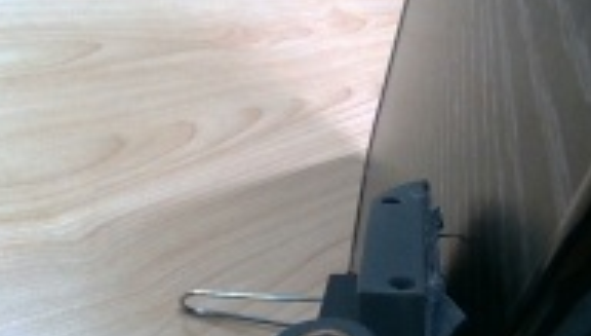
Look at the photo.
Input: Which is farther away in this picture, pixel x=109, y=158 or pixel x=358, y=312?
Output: Pixel x=109, y=158.
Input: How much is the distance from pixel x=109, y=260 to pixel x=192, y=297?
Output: Roughly 3.7 centimetres.
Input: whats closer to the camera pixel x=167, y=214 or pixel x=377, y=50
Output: Pixel x=167, y=214.
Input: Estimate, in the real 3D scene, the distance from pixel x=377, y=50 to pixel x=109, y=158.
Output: Roughly 25.0 centimetres.
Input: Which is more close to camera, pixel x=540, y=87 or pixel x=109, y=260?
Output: Pixel x=540, y=87.
